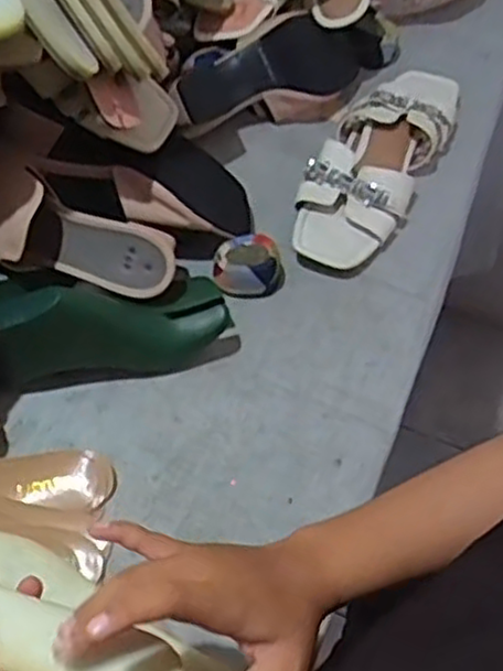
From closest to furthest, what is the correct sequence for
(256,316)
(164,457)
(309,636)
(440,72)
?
(309,636)
(164,457)
(256,316)
(440,72)

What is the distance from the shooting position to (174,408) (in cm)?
67.4

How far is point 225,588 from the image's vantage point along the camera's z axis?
36.0 cm

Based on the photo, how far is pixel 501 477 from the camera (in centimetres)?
42.5

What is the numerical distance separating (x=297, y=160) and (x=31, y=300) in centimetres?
33.1

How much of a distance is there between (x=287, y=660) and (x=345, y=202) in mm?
491

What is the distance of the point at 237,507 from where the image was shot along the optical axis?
62.4cm

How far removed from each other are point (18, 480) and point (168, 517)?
125 millimetres

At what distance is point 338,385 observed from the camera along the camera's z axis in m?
0.694

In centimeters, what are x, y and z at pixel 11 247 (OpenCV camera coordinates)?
(-19.2, -6.9, 61.5)

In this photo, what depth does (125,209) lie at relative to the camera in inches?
27.61

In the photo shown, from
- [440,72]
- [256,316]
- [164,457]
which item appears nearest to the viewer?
[164,457]

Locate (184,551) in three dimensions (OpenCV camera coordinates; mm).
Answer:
(-35, 114, 395)

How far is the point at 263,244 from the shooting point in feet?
2.381

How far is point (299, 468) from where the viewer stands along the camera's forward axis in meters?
0.647

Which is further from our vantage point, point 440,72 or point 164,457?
point 440,72

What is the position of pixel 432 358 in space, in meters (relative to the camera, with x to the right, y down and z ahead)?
(0.368, 0.054, 1.626)

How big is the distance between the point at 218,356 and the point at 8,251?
0.207 m

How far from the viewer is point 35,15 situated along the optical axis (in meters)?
0.548

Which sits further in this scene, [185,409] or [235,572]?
[185,409]

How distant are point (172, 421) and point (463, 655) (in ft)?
1.383

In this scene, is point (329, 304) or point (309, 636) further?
point (329, 304)

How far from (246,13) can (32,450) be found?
0.489 m
